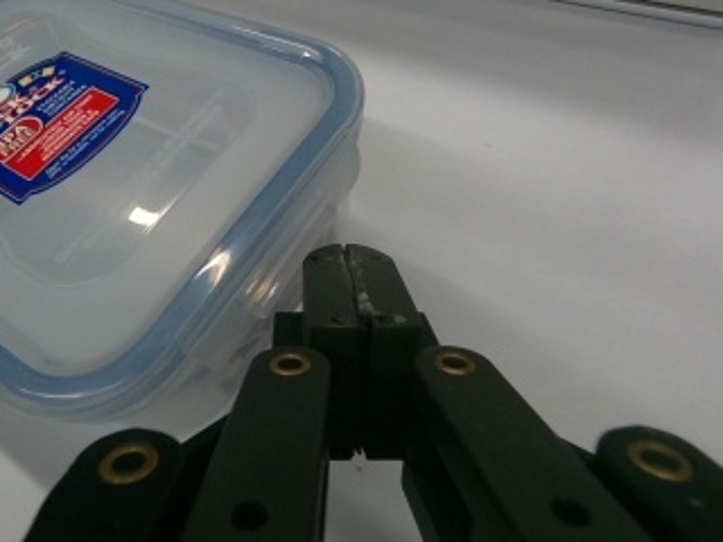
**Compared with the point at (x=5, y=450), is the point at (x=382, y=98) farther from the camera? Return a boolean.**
true

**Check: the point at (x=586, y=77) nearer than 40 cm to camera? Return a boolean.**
true

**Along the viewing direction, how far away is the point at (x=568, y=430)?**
Its depth is about 11.1 cm.

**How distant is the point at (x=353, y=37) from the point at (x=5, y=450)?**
I get 17.6 cm.

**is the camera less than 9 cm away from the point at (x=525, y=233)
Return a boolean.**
false

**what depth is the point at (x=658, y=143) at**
About 15.0 cm.

